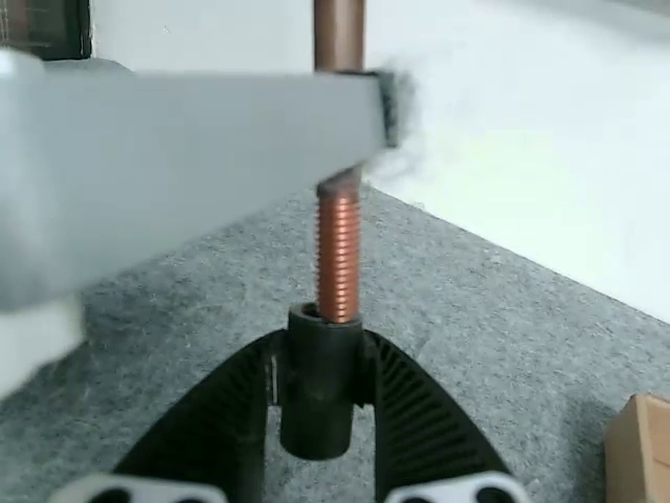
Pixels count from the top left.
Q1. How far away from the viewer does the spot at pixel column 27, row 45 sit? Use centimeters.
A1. Roughly 63.7 cm

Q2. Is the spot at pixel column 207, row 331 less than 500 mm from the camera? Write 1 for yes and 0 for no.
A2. 1

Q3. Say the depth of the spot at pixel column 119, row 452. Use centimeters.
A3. Roughly 21.3 cm

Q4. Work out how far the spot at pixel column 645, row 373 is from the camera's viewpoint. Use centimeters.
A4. Roughly 34.8 cm

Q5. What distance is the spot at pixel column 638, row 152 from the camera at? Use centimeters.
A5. Roughly 38.6 cm

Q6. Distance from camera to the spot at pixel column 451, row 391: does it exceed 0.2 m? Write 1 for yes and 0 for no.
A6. 1

